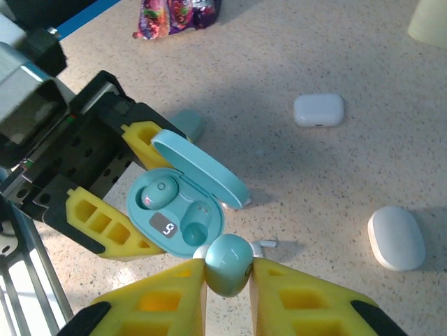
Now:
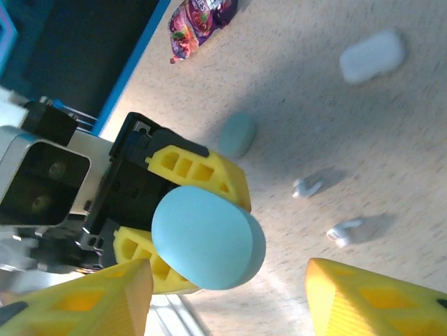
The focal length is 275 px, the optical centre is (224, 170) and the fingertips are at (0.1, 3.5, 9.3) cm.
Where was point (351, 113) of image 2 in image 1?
[291, 149]
